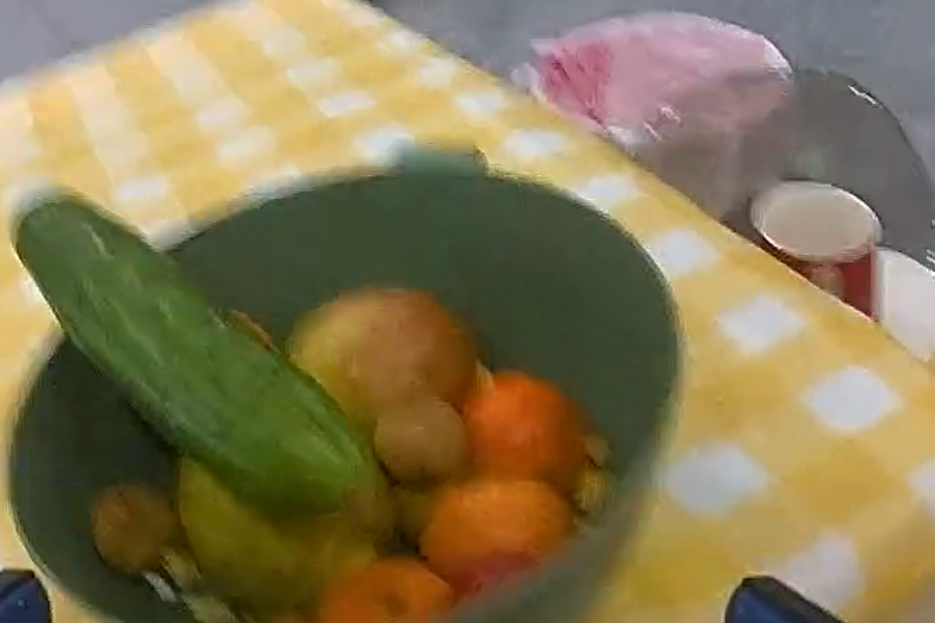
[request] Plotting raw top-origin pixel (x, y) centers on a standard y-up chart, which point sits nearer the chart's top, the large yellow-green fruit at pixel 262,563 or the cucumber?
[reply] the large yellow-green fruit
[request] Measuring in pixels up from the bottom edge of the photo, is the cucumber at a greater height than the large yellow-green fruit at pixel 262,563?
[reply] yes
